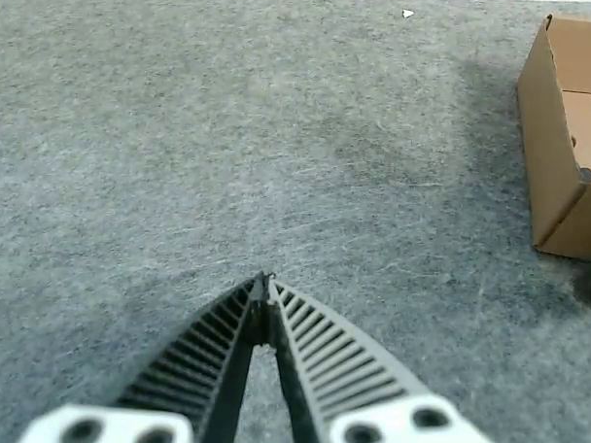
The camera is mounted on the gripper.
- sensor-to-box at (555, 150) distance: 220 mm
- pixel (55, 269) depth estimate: 223 mm
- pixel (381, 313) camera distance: 205 mm
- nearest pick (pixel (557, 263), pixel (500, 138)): Pixel (557, 263)
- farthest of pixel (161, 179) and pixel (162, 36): Pixel (162, 36)
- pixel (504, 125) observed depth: 287 mm
